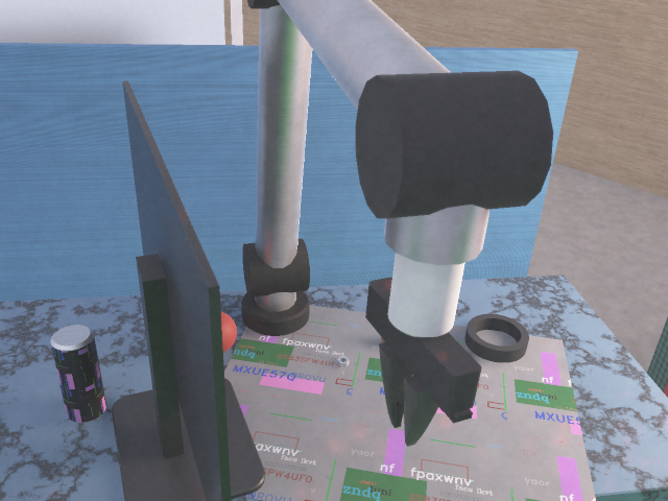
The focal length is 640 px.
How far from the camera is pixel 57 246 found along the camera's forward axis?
125.9 centimetres

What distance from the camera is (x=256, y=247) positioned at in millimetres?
1026

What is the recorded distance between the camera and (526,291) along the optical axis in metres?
1.223

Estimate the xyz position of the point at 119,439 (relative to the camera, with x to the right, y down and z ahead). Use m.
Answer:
(-0.283, 0.250, 0.849)

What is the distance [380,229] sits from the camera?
1349 mm

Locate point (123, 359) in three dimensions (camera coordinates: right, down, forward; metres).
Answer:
(-0.328, 0.170, 1.005)

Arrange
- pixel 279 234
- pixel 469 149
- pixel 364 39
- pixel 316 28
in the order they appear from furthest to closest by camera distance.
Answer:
pixel 279 234 → pixel 316 28 → pixel 364 39 → pixel 469 149

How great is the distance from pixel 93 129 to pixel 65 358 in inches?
19.39

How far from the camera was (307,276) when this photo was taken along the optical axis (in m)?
1.041

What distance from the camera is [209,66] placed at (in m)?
1.130

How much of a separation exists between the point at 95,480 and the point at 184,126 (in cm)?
63.5

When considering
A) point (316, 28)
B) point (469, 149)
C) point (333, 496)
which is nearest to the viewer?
point (469, 149)

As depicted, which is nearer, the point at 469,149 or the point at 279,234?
the point at 469,149

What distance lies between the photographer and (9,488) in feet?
2.586

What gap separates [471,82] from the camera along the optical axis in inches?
15.16

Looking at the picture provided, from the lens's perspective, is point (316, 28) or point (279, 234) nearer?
point (316, 28)

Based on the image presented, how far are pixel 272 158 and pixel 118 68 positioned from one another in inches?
15.91

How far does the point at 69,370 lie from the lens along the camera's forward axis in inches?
32.84

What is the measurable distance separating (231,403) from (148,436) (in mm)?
121

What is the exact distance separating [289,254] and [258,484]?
1.177 ft

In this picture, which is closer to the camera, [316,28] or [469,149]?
[469,149]

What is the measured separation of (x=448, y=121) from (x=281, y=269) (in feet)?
2.237

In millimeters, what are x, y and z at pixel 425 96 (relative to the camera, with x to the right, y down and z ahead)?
(53, -89, 371)
